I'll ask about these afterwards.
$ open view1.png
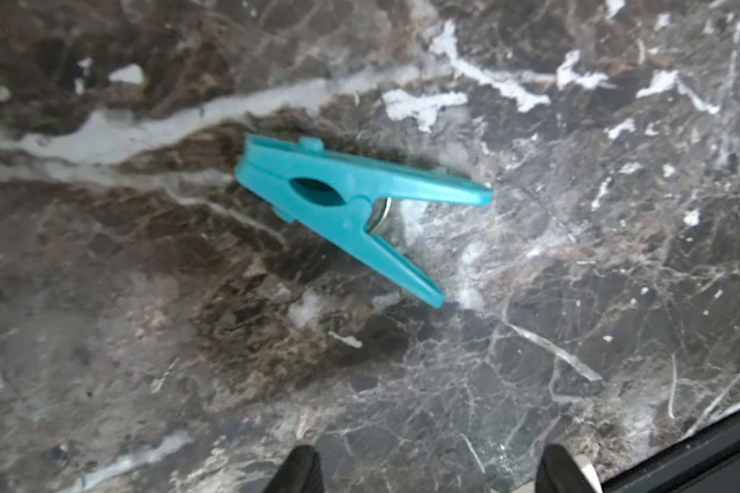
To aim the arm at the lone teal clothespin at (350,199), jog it 0.6 inches to the left and 1.8 inches up.
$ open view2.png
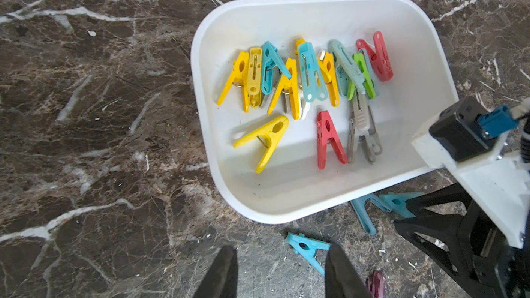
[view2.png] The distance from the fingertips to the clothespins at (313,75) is 6.7 inches.
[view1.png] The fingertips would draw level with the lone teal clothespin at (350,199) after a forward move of 1.0 inches.
